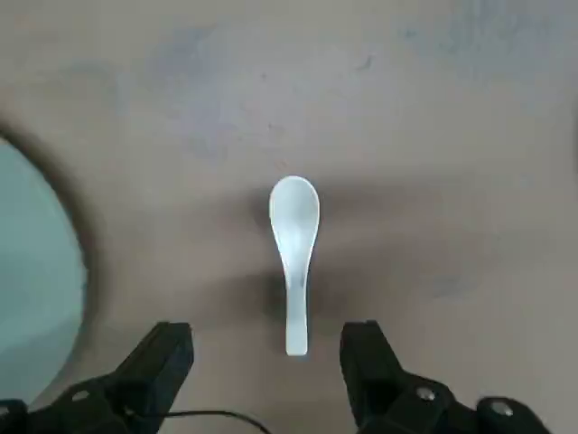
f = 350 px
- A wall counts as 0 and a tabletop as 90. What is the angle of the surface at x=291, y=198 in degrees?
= 83
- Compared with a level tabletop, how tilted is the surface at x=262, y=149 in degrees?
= 0
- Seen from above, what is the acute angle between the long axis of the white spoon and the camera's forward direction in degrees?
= 2
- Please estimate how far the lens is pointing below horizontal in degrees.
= 80
